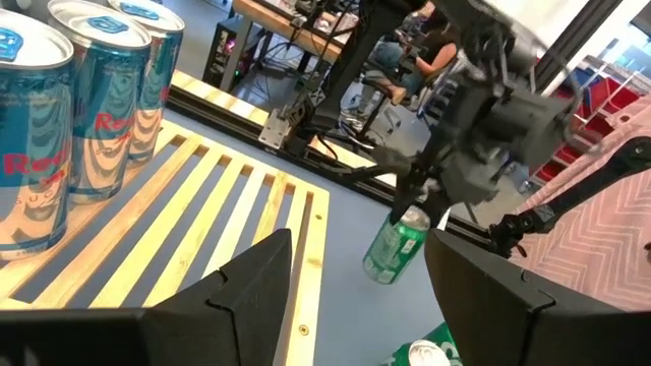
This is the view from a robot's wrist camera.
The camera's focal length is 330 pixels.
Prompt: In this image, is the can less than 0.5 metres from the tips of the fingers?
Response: yes

